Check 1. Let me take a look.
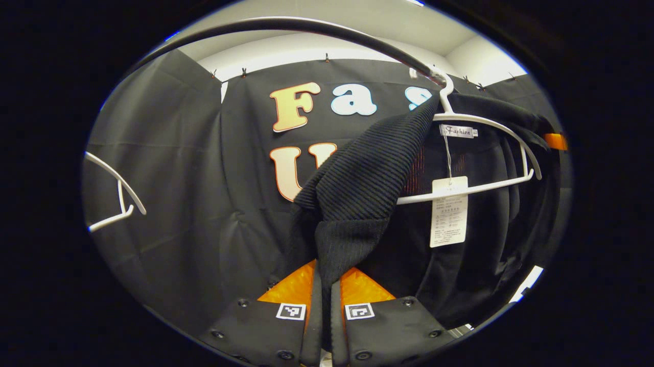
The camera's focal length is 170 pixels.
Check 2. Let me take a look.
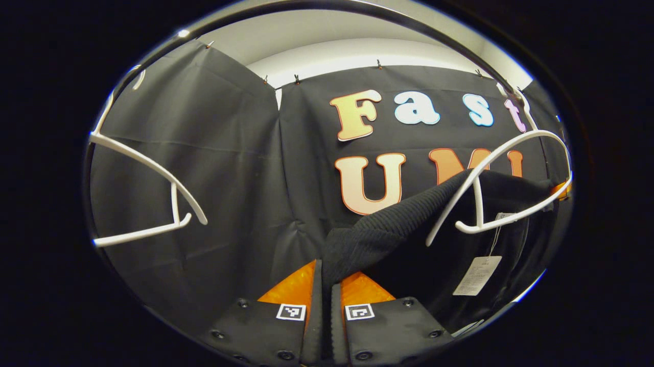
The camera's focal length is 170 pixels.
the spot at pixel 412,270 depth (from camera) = 15.8 cm
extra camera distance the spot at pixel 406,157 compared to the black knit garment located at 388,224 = 52.7 cm
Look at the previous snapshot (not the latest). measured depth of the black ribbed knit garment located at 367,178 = 11.6 cm
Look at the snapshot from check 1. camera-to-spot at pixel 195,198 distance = 51.5 cm
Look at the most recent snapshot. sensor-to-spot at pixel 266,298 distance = 6.9 cm
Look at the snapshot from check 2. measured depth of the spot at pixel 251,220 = 57.1 cm
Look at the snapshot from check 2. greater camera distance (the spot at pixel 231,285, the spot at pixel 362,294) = The spot at pixel 231,285
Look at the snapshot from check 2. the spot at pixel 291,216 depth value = 79.3 cm
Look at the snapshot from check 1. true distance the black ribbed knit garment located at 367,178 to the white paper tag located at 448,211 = 11.5 cm
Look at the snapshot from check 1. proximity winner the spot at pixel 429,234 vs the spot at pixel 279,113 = The spot at pixel 429,234
